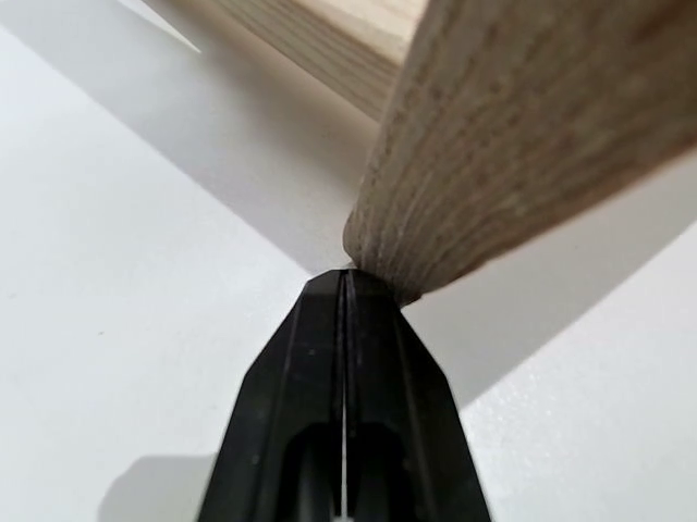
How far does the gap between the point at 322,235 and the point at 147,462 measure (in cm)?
8.7

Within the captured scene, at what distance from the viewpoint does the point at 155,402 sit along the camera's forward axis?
98mm

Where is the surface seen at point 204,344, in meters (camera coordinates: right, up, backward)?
(-0.046, -0.024, -0.106)

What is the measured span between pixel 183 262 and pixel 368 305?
0.08 metres

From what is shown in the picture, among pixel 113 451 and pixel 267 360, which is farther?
pixel 113 451

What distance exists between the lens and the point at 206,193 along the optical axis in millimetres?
129

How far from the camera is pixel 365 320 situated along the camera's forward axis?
67 millimetres

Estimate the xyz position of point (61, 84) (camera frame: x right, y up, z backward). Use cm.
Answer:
(-13.5, 8.8, -15.3)

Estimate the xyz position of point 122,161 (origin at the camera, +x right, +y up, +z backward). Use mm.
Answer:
(-91, 44, -135)

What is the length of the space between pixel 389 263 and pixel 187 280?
75 mm

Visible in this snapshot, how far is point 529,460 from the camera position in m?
0.09

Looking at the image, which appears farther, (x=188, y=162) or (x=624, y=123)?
(x=188, y=162)

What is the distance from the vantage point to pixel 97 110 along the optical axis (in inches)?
5.77

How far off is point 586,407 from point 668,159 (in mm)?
88

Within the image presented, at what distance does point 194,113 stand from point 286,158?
0.05m

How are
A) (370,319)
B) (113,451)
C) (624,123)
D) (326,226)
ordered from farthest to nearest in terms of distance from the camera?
(326,226)
(113,451)
(370,319)
(624,123)

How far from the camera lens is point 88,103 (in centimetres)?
14.8

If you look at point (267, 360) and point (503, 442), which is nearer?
point (267, 360)

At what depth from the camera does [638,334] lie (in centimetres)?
11.4

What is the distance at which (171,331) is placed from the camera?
107 millimetres

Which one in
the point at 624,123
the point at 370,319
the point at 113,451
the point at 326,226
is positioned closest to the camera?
the point at 624,123

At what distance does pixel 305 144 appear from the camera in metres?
0.14

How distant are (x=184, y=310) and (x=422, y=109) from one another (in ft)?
0.31
